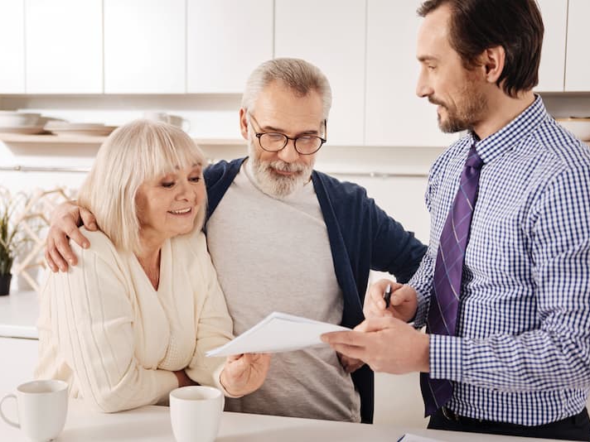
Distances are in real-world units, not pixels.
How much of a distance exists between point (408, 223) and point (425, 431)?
156 centimetres

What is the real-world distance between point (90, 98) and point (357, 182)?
1276mm

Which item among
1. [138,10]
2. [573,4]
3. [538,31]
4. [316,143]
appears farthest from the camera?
[138,10]

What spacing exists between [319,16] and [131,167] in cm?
131

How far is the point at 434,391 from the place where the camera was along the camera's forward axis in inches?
52.2

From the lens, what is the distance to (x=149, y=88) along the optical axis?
8.82 feet

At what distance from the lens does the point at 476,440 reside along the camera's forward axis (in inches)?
46.6

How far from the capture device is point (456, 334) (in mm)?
1296

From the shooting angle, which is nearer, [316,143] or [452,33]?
[452,33]

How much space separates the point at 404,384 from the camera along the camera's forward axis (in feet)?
7.02

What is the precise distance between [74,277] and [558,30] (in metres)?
1.80

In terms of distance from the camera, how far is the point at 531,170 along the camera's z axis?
1187 mm

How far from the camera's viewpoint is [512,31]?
122 centimetres

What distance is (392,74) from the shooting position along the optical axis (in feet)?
8.02

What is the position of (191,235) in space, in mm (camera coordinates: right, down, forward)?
(-239, 34, 1553)

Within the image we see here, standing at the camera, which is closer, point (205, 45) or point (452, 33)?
point (452, 33)

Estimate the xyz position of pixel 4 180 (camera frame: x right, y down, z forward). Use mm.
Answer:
(-1374, -194, 3176)

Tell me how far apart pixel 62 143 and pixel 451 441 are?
249 cm

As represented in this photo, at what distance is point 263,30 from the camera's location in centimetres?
253

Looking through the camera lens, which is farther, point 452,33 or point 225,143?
point 225,143

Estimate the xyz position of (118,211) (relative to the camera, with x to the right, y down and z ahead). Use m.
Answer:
(-0.37, -0.02, 1.42)

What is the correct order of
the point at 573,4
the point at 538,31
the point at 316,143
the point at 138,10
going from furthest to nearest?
the point at 138,10, the point at 573,4, the point at 316,143, the point at 538,31

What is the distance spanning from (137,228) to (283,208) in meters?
0.39
